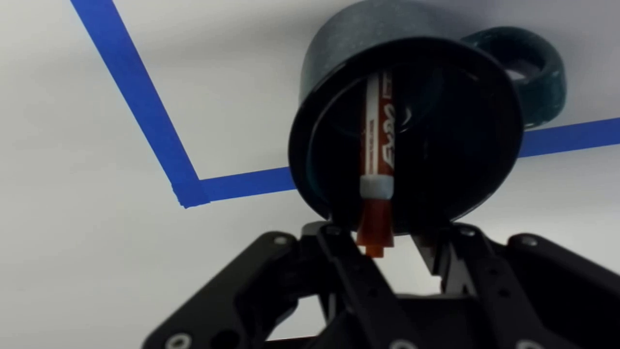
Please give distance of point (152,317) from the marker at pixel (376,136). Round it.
Close to 15 in.
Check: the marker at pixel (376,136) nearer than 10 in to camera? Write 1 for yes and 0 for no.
1
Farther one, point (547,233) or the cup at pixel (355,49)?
point (547,233)
